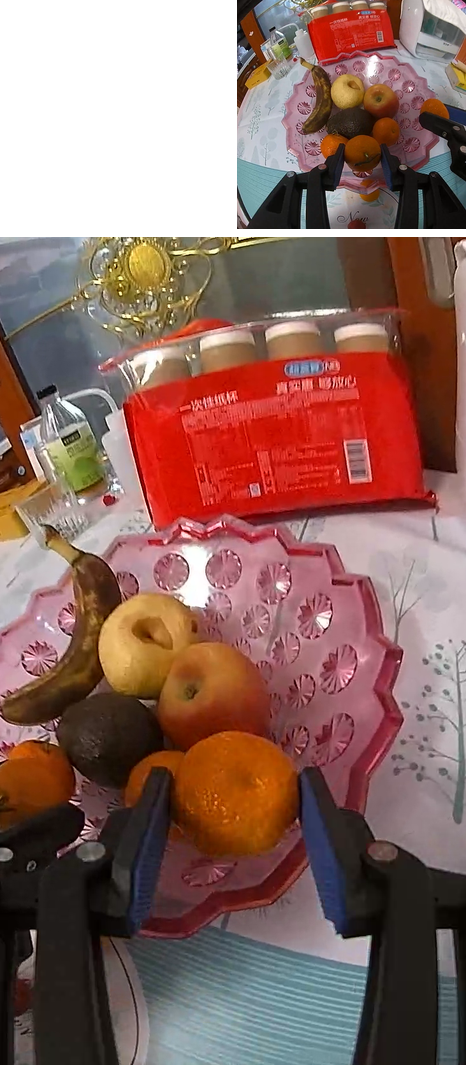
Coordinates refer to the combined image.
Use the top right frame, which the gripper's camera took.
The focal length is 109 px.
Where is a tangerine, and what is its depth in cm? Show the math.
Location: (362, 152)
Edge pixels: (344, 153), (381, 153)
Apparent size = 381 − 344 = 37 px
True size ≈ 3.6 cm
Distance = focal length × true size ÷ apparent size = 109 × 3.6 ÷ 37 = 10.6 cm
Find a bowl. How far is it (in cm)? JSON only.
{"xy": [414, 141], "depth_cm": 15.5}
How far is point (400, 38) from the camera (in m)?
0.342
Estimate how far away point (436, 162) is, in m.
0.177
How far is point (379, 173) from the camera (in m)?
0.129
